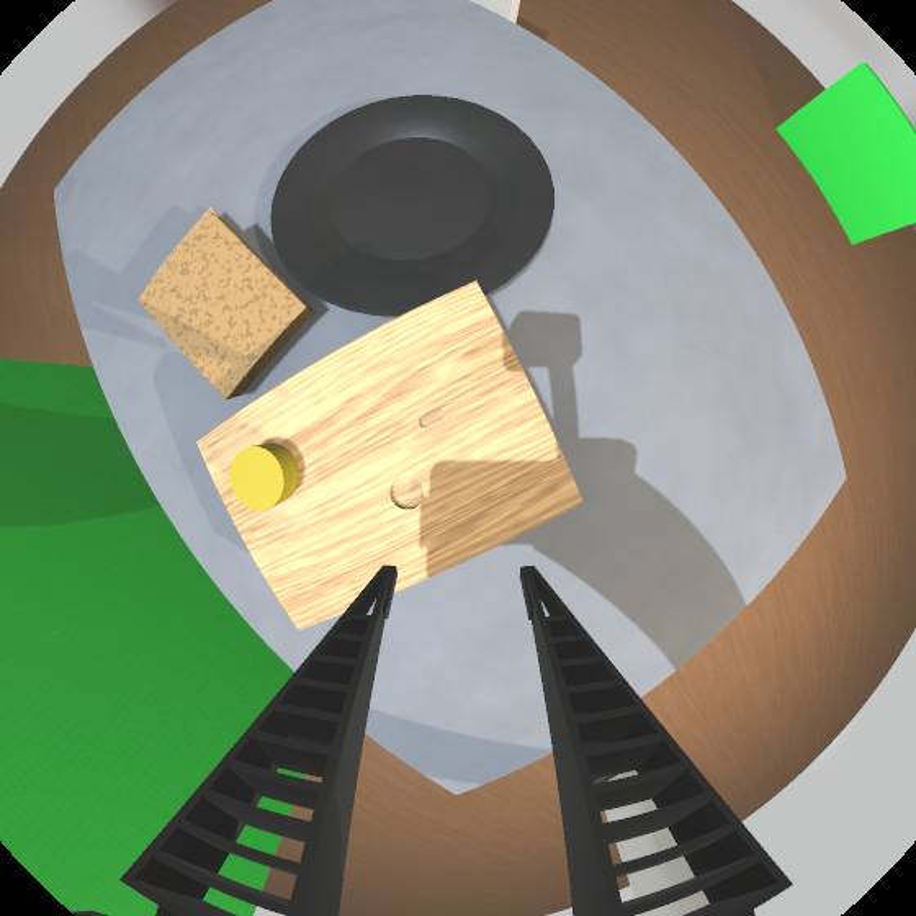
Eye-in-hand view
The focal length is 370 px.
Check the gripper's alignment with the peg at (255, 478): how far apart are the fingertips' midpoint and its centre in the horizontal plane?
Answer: 9.9 centimetres.
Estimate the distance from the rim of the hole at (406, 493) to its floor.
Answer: 0.4 centimetres.
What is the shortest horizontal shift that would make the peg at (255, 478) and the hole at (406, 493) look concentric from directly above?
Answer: 7.3 centimetres.
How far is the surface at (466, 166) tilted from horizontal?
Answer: 0°.
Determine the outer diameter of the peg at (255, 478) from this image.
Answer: 3.1 centimetres.
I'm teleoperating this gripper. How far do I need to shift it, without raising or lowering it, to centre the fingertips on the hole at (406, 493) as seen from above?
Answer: 2.8 centimetres.
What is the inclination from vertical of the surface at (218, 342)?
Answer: 77°.
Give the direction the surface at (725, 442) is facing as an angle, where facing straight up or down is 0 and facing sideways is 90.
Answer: 0°.
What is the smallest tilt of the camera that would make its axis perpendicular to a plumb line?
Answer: 84°.
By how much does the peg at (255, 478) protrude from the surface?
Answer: 1.9 centimetres.
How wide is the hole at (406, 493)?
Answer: 1.7 centimetres.
